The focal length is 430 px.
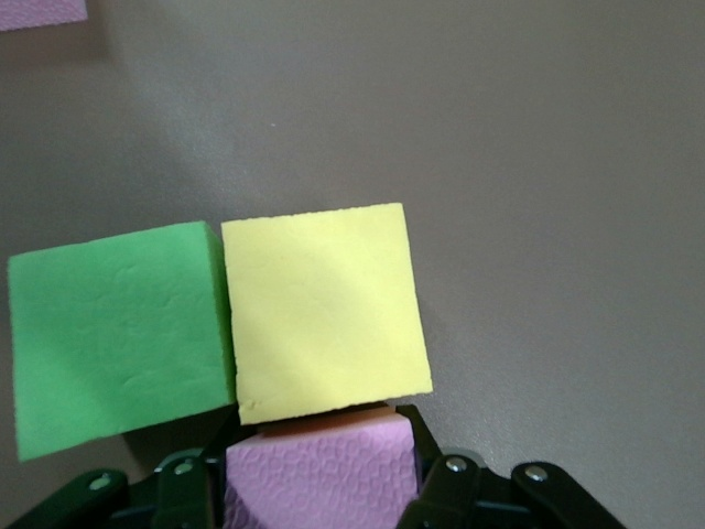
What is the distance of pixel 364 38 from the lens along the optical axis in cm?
22.3

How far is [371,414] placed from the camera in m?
0.139

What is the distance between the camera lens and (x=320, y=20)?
0.731 ft

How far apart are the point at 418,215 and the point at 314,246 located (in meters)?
0.082

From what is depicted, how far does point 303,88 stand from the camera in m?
0.214

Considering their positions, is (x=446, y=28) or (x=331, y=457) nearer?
(x=331, y=457)

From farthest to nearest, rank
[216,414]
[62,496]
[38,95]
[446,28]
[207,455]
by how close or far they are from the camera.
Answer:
[446,28] → [38,95] → [216,414] → [207,455] → [62,496]

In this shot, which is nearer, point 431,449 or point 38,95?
point 431,449

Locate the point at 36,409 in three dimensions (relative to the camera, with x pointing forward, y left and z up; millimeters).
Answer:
(121, 91, -41)

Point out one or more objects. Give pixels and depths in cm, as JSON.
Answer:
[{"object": "pink block", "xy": [322, 477], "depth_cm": 12.1}]

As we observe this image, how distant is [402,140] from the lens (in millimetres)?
212

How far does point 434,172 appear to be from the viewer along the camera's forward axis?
0.690ft

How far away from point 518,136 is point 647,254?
0.087 metres

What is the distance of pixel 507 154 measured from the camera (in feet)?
0.707

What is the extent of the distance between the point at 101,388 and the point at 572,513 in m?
0.127

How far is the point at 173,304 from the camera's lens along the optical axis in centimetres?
13.0

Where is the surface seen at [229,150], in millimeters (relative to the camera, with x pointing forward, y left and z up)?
(204, 60, 56)

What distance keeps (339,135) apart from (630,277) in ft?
0.522
